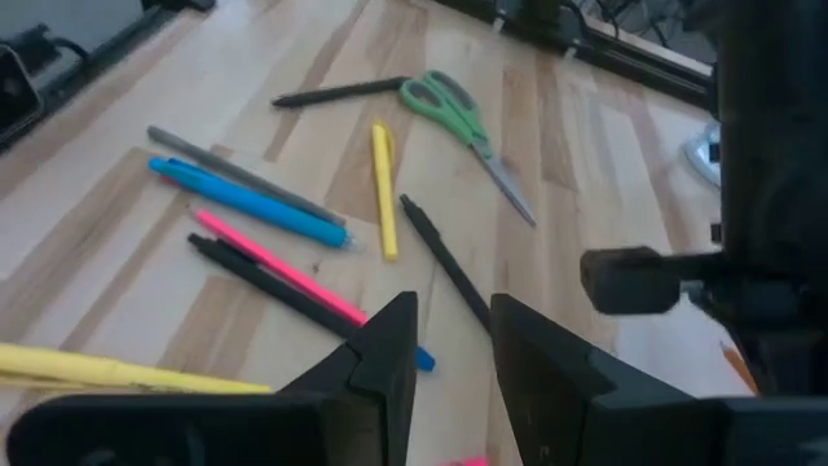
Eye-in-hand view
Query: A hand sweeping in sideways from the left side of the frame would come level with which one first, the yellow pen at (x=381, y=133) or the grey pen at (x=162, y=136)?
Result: the grey pen
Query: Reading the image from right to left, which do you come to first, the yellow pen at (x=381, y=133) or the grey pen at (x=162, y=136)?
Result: the yellow pen
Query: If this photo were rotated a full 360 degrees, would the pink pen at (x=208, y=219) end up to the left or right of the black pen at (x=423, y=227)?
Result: left
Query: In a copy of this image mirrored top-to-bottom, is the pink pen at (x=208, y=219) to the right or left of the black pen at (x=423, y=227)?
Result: left
